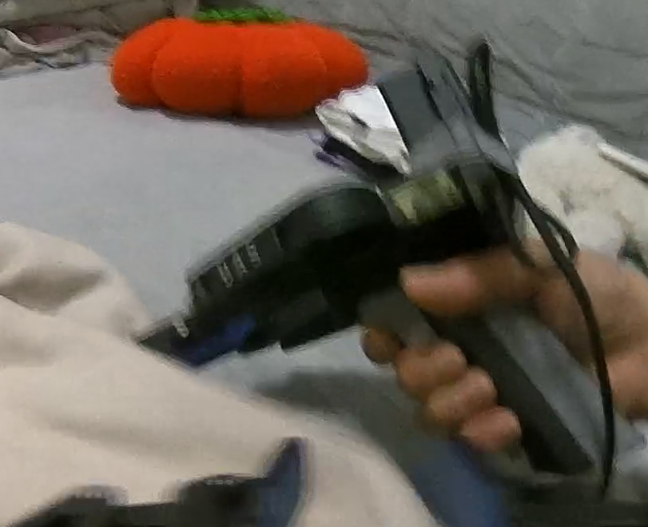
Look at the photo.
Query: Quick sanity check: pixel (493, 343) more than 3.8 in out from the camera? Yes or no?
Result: yes
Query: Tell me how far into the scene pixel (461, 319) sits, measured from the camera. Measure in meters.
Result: ~0.241 m
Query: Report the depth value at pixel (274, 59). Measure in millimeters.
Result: ~761 mm
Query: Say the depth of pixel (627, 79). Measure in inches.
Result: ~29.0 in
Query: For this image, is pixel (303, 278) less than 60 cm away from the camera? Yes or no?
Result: yes
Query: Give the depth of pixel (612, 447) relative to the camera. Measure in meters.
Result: ~0.217 m
